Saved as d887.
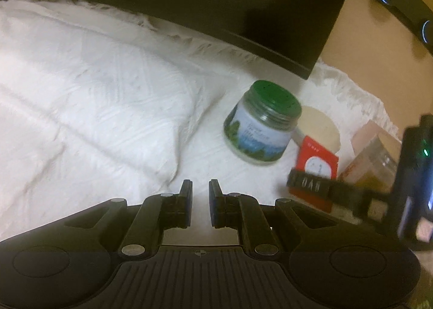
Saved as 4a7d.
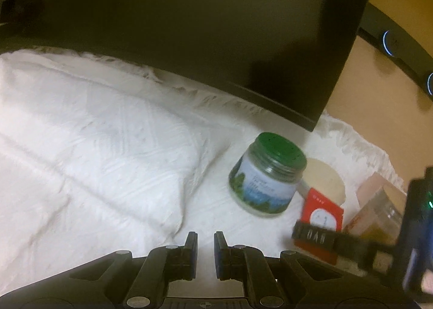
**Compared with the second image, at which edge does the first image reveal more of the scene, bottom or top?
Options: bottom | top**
bottom

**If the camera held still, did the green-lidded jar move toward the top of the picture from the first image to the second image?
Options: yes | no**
no

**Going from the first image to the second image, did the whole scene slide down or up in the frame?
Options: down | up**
down

